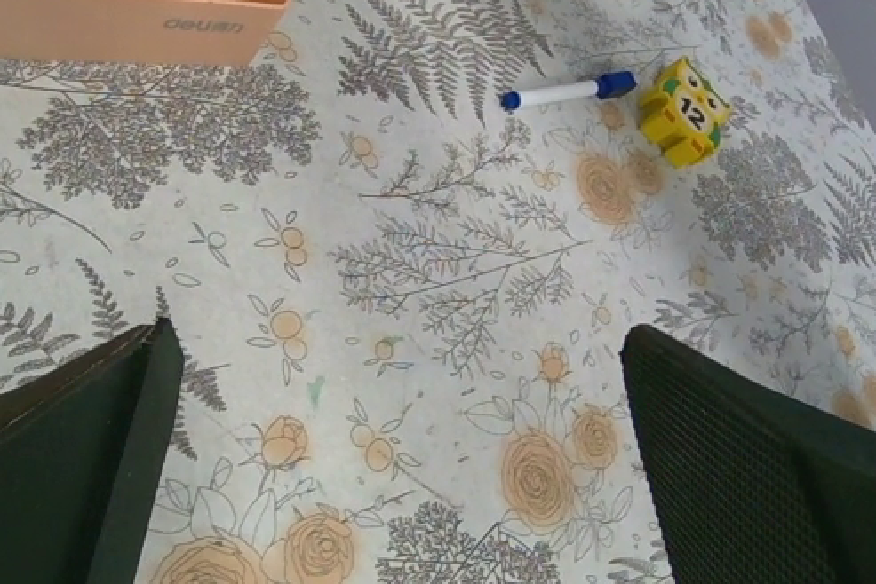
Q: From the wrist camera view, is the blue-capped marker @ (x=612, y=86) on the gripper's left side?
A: No
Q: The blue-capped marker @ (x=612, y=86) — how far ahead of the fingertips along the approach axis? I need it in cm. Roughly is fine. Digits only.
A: 27
